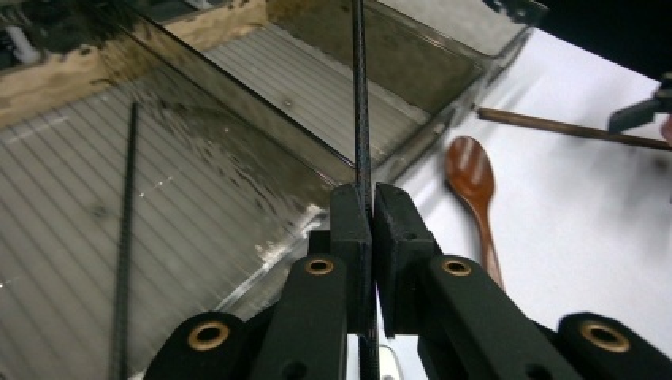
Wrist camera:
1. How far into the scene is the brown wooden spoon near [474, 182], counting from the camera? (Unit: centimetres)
26.8 cm
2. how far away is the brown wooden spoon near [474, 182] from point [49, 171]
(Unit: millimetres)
307 mm
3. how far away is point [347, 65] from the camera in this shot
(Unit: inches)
13.9 in
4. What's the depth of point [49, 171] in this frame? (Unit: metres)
0.235 m
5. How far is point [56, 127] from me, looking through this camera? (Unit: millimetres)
258 mm
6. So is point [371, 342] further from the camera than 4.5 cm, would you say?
Yep
